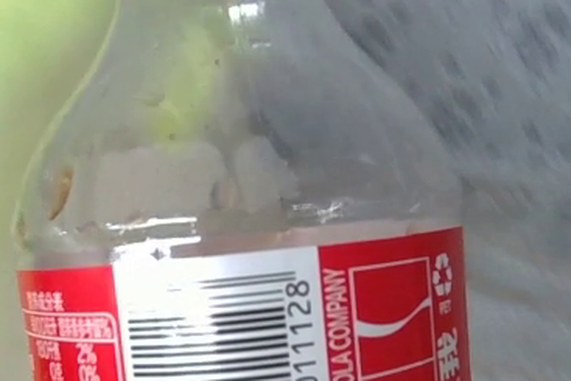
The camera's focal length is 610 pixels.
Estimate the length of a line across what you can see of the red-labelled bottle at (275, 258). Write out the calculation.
Real span ≈ 5.3 cm
Opposite edges: (21, 274), (462, 247)
Span in the image = √((462 − 21)² + (274 − 247)²) = 442 px
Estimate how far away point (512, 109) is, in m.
0.451
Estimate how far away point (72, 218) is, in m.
0.068
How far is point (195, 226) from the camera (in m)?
0.062
